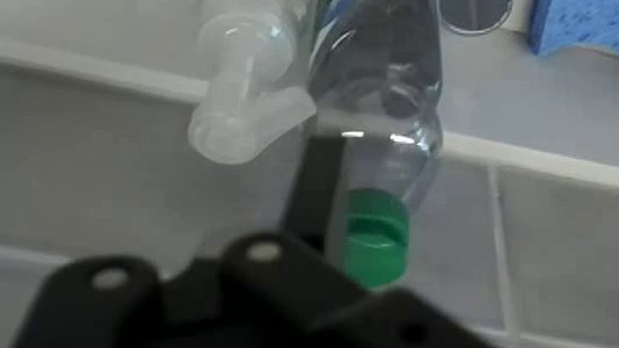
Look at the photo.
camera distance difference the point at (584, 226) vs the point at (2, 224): 5.7 centimetres
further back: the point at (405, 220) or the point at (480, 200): The point at (480, 200)
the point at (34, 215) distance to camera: 35.2 centimetres
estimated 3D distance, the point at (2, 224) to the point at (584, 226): 25.7 centimetres
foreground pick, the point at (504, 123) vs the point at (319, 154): The point at (319, 154)
